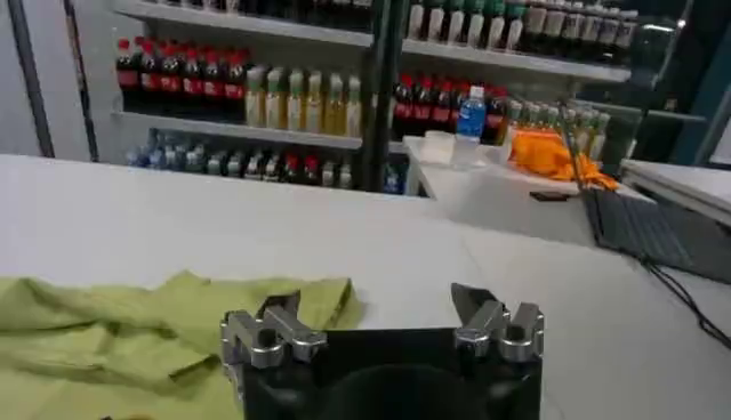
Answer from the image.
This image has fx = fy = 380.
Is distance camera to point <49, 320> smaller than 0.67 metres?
yes
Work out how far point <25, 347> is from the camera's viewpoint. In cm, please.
I'd say 30.2 centimetres.
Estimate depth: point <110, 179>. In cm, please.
About 63.6 centimetres from the camera.
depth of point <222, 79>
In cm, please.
Roughly 131.7 centimetres from the viewpoint.
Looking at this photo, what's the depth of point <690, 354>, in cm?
Around 40.3 centimetres.
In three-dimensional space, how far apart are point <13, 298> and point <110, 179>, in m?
They're about 0.365 metres apart.
